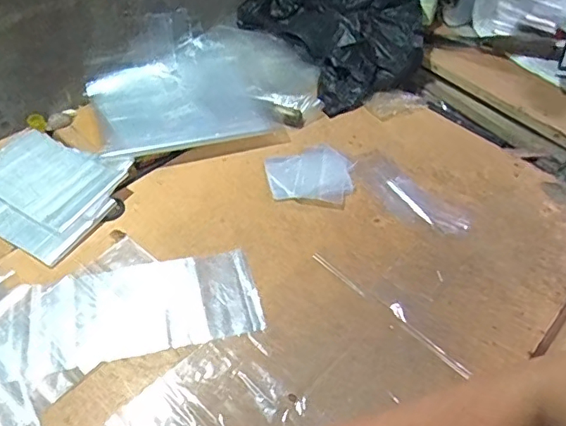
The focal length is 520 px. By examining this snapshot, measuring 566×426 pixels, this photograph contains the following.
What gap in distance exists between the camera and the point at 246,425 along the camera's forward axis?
49.5 centimetres

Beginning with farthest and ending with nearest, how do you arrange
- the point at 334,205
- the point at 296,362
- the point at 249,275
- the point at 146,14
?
1. the point at 146,14
2. the point at 334,205
3. the point at 249,275
4. the point at 296,362

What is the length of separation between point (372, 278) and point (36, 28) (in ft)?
1.753

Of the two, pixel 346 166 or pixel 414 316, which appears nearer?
pixel 414 316

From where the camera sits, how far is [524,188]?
2.406ft

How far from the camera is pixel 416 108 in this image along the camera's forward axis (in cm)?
84.3

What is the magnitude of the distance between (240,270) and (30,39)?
0.409 m

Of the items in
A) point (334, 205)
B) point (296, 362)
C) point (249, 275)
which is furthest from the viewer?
point (334, 205)

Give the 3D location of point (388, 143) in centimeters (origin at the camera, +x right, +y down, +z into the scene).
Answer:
(15.9, -10.4, 77.4)

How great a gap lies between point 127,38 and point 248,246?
386 millimetres

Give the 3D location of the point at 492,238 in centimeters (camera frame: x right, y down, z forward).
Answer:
(27.3, 3.3, 67.2)

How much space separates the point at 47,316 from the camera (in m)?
0.551

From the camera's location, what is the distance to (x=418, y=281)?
616 mm

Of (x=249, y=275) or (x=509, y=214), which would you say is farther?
(x=509, y=214)

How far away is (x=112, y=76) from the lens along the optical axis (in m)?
0.793

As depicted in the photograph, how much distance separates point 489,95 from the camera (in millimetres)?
837

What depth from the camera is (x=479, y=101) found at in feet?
2.818

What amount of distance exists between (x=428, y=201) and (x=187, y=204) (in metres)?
0.327

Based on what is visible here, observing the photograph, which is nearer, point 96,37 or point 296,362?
point 296,362

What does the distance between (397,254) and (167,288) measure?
11.06 inches

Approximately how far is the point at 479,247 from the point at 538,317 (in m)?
0.110

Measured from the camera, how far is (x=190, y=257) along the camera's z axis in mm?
622

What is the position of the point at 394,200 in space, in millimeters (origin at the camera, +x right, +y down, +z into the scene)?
(152, -17, 704)
